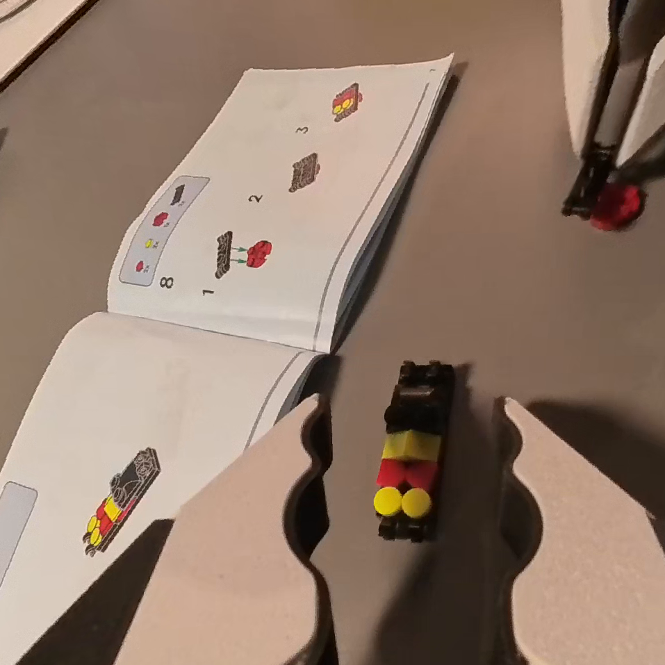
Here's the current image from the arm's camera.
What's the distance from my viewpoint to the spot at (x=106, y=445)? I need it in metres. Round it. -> Somewhere near 0.20 metres.
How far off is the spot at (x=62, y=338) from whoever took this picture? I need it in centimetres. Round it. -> It's about 25 centimetres away.
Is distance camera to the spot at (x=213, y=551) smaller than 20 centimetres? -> Yes.
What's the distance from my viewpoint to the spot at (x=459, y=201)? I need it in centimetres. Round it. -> Maybe 21 centimetres.
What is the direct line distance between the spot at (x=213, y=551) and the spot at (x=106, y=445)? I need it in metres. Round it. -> Somewhere around 0.12 metres.
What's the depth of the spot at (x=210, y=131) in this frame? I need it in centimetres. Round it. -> 28 centimetres, roughly.
